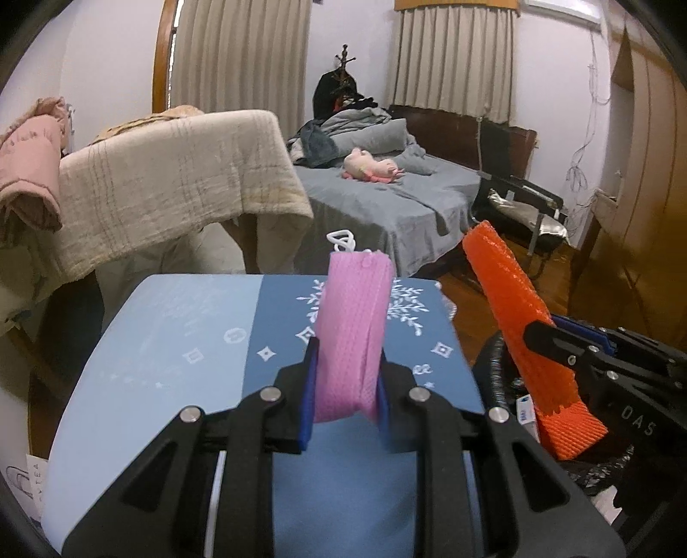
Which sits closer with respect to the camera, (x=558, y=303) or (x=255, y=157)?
(x=255, y=157)

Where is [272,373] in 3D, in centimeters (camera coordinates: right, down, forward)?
(-9.0, 11.2, 30.3)

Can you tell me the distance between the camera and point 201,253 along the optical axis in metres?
1.48

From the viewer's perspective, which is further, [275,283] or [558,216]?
[558,216]

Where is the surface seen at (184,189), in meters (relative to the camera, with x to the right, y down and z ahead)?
(-0.369, -0.213, 0.498)

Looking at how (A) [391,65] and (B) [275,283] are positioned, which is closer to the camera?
(B) [275,283]

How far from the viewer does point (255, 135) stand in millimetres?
553

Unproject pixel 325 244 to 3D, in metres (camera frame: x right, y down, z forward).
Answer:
(-0.086, -0.164, 1.122)

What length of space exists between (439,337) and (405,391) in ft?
1.04

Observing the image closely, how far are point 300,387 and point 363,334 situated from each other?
0.102ft

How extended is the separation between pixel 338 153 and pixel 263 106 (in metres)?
1.40

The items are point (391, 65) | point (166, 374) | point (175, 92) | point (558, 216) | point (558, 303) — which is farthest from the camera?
point (391, 65)

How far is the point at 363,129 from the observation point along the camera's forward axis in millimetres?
1553

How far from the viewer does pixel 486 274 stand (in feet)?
0.47

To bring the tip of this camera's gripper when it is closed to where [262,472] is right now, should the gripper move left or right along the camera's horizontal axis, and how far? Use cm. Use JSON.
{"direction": "left", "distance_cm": 2.0}

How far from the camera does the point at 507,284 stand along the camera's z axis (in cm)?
13.5

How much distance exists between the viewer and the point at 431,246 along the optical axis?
1.15 m

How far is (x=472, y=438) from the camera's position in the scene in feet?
0.21

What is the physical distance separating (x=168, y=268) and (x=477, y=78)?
3152 mm

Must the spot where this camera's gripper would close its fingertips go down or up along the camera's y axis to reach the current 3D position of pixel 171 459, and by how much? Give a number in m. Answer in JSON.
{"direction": "down", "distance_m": 0.016}

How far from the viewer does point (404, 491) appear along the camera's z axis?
0.19 m

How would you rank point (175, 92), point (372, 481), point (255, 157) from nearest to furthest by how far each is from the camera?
point (372, 481) → point (255, 157) → point (175, 92)

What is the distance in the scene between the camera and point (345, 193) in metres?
1.04

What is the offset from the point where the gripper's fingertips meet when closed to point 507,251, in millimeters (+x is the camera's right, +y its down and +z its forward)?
(97, -53, 4)

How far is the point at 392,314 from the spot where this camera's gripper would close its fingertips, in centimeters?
29.3

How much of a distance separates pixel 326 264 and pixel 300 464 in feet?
3.21

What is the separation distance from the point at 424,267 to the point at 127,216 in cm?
118.6
